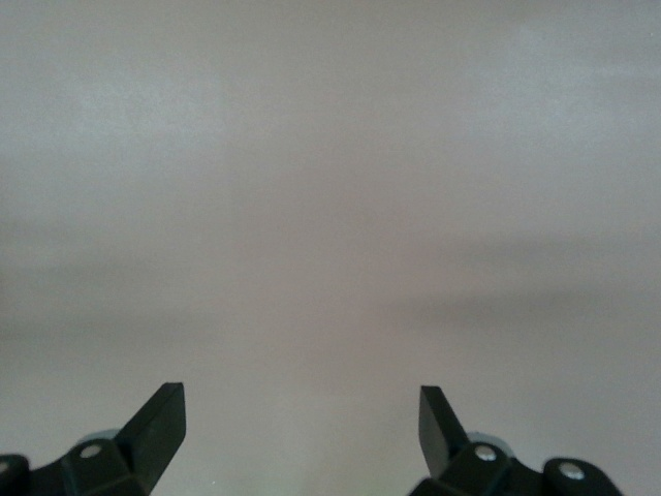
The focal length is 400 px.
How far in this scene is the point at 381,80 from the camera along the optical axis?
475 millimetres

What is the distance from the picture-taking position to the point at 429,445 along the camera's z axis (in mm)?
133

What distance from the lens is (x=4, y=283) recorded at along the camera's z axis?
528mm

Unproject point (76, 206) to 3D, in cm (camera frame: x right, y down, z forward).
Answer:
(-32.8, -5.6, 50.7)

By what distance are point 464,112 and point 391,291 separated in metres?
0.241

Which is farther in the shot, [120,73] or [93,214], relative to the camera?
[93,214]

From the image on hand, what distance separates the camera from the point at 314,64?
47.2cm

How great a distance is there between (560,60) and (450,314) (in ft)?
1.104

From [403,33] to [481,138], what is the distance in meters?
0.156

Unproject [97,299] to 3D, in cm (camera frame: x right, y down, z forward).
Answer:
(-31.5, 6.6, 53.1)

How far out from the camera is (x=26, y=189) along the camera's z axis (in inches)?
19.84

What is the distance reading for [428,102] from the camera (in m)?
0.480

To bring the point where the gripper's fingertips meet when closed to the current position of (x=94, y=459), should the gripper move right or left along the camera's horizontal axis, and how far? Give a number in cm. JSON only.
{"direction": "left", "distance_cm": 5.1}

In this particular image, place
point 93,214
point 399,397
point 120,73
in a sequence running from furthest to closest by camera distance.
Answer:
point 399,397
point 93,214
point 120,73

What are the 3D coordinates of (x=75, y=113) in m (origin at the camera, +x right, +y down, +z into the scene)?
(-0.316, -0.167, 0.486)

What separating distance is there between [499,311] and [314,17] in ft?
1.423

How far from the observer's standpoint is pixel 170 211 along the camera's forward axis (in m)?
0.508

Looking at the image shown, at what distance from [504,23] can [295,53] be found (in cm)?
24.6

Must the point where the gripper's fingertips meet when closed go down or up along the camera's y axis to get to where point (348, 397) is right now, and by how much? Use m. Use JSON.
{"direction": "down", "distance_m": 0.146}

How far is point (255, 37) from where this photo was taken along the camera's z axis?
0.467 metres

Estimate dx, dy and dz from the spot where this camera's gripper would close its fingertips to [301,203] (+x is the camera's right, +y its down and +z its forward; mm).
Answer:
(-30, -118, 341)

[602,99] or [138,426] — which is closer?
[138,426]

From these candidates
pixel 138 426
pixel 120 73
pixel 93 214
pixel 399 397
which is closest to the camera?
pixel 138 426

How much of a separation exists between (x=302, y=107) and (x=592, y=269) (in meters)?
0.426

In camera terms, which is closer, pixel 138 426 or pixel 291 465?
pixel 138 426

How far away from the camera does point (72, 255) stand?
520 millimetres

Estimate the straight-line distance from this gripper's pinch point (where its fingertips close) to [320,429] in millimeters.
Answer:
449
